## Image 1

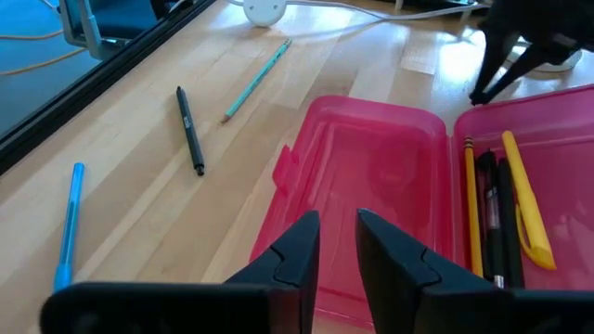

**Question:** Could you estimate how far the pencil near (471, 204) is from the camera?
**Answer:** 260 millimeters.

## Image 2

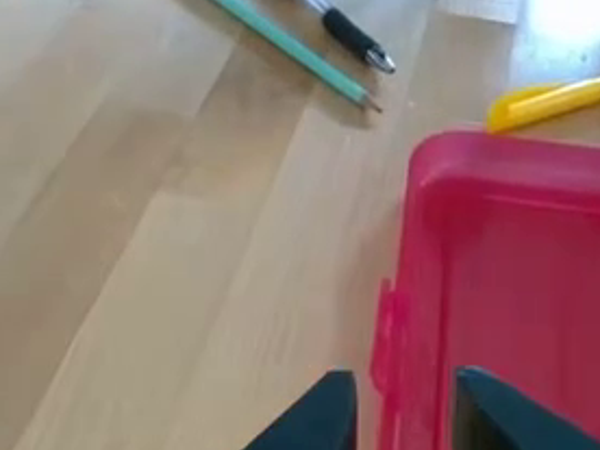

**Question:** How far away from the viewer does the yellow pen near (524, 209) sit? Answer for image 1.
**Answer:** 248 millimeters.

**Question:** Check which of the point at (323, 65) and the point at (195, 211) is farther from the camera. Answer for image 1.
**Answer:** The point at (323, 65).

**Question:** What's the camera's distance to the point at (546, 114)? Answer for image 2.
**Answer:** 340 millimeters.

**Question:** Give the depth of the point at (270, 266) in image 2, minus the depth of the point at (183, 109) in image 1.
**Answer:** -59 millimeters.

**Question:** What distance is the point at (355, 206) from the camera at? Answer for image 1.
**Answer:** 269 millimeters.

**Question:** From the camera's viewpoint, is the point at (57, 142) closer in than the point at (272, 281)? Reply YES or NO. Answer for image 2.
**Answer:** NO.

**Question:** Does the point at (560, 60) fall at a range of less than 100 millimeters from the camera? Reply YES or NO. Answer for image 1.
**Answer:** NO.

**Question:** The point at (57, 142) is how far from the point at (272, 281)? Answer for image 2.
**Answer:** 128 millimeters.

